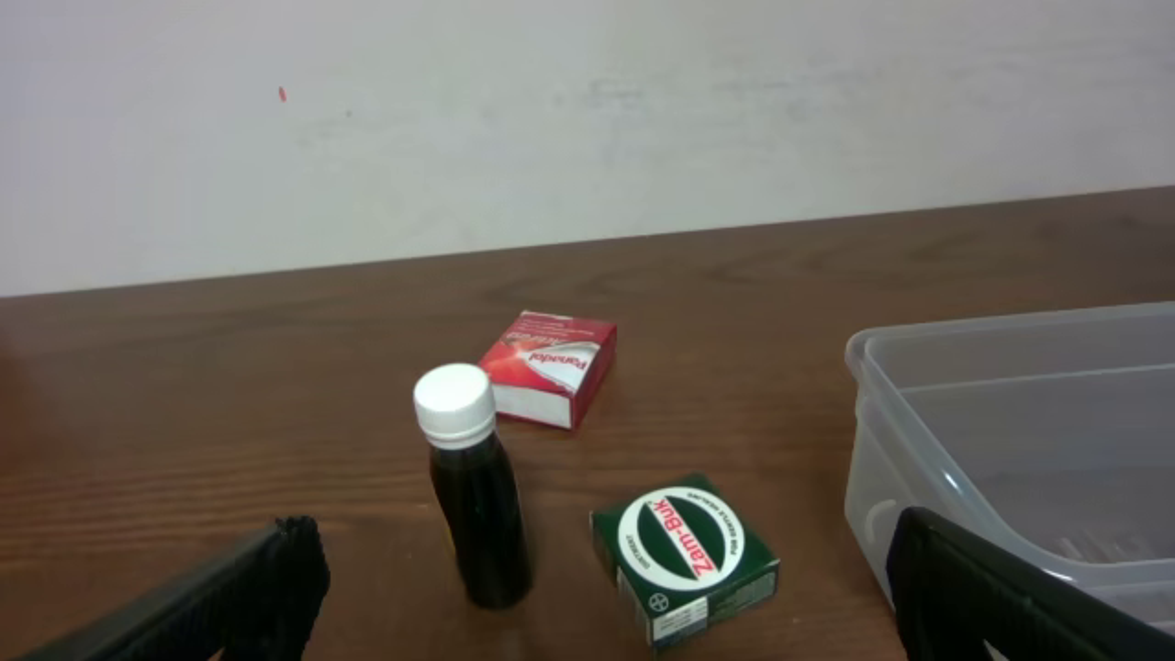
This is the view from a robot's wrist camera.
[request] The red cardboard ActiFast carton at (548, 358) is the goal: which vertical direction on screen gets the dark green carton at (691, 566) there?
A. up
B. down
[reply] A
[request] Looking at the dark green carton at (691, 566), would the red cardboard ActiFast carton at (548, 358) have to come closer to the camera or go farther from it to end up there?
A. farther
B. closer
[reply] B
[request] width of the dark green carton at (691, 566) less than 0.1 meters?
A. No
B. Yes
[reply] B
